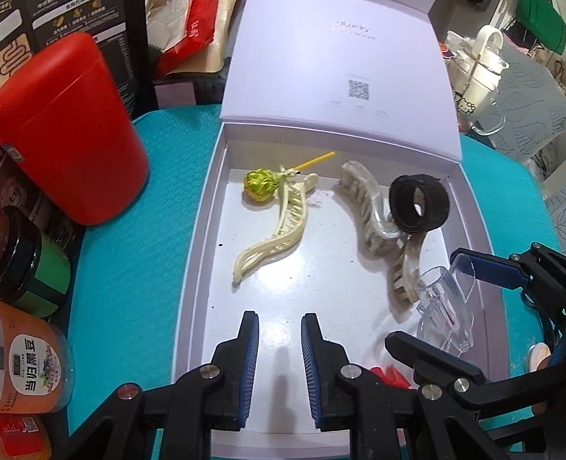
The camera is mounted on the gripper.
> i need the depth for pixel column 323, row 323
18.1 centimetres
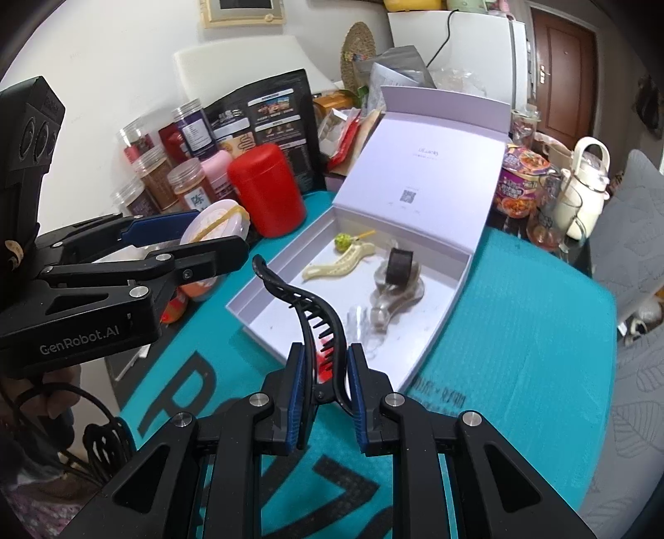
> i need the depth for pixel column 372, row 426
6.8 centimetres
